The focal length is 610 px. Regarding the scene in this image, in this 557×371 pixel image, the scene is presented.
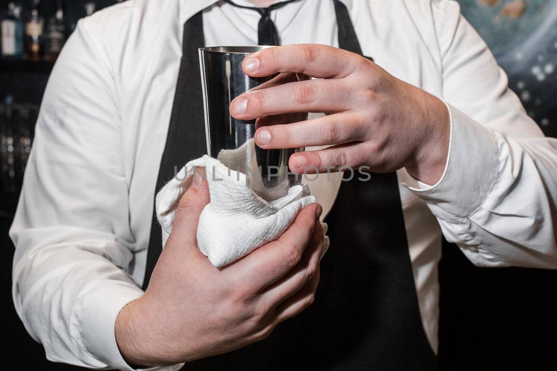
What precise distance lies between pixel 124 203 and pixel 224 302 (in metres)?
0.51

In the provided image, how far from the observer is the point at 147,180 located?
44.2 inches

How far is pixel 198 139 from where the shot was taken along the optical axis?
111 centimetres

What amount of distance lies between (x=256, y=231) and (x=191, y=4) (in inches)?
27.0

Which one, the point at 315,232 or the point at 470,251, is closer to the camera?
the point at 315,232

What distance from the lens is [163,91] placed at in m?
1.13

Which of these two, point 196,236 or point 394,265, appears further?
point 394,265

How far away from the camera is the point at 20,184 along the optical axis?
2.71 metres

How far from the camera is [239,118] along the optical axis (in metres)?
0.59

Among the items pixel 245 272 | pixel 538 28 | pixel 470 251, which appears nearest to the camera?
pixel 245 272

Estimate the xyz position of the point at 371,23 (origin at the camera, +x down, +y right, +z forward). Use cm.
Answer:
(-32, 18, 120)

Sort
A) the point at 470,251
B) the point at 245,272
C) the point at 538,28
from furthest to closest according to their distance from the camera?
1. the point at 538,28
2. the point at 470,251
3. the point at 245,272

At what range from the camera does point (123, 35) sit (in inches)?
44.6

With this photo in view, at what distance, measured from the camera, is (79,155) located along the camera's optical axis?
1.09m

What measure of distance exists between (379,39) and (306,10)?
16 centimetres

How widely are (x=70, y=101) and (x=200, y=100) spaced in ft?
0.77

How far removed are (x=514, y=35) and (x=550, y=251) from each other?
192cm

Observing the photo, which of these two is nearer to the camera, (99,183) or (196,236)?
(196,236)

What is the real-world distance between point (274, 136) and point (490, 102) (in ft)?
2.15

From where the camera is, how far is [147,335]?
30.5 inches

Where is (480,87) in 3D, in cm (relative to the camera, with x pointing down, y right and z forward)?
(-18, 38, 113)

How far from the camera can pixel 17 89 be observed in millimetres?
3160

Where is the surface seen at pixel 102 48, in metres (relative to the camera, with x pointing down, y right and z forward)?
(-0.25, -0.33, 1.12)
